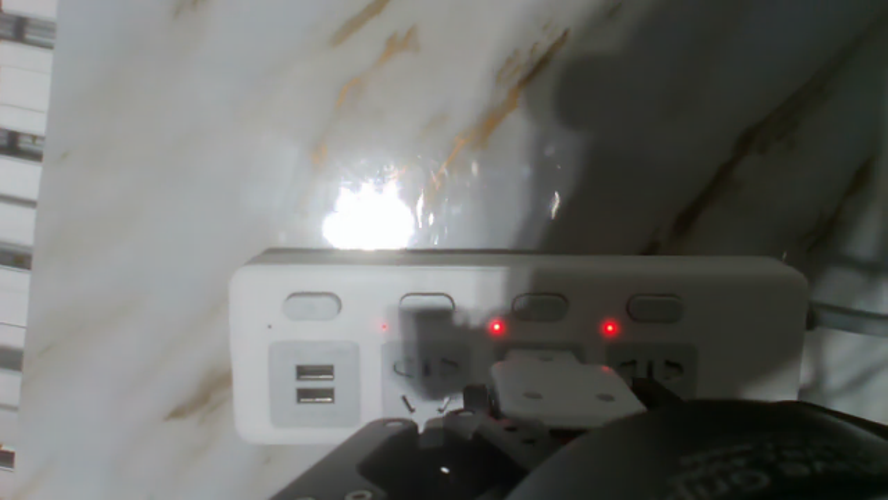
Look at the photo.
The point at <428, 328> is 5.1 cm above the table.
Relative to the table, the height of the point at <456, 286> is 5.1 cm.
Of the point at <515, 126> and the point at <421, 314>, the point at <515, 126> is lower.
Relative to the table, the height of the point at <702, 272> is 5.0 cm.
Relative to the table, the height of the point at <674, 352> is 5.1 cm.
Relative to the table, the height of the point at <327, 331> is 3.8 cm.
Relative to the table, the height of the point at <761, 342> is 5.1 cm.
